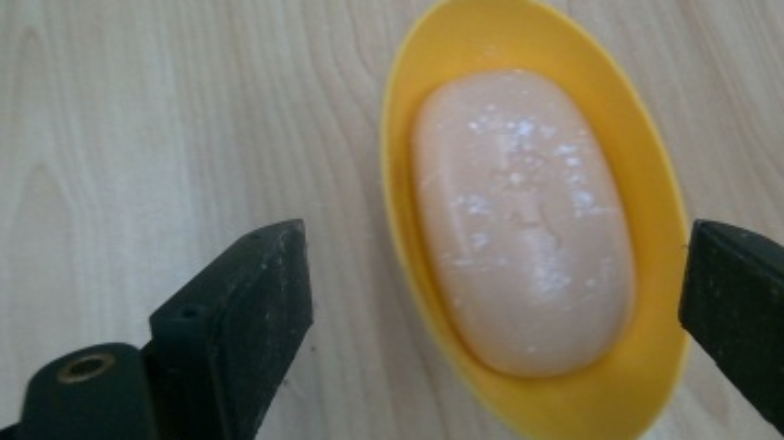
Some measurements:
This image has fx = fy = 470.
The span of the pale oval soap bar at (514,185) from edge to edge is 0.058 m.
Measured along its longest side, the pale oval soap bar at (514,185) is about 0.091 m.
The camera's distance to the pale oval soap bar at (514,185) comes out to 0.130 m.
The straight-line distance between the pale oval soap bar at (514,185) and the oval yellow dish at (581,410) is 0.062 m.
